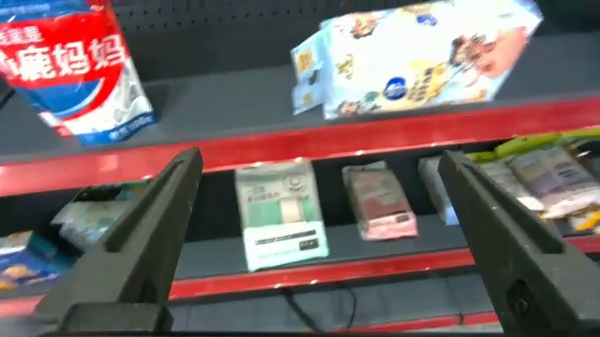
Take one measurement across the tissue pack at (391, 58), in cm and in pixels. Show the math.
Physical span ≈ 23.2 cm
Endpoints: (296, 70), (525, 43)
Span in pixels = √((525 - 296)² + (70 - 43)²) = 231 px
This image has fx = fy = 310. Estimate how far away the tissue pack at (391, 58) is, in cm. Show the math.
Distance from the camera = focal length × physical span / span in pixels = 310 × 23.2 / 231 = 31.1 cm
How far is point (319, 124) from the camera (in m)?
0.36
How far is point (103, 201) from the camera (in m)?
0.65
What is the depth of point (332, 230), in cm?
73.6
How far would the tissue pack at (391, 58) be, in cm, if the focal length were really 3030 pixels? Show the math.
Distance from the camera = focal length × physical span / span in pixels = 3030 × 23.2 / 231 = 304.3 cm
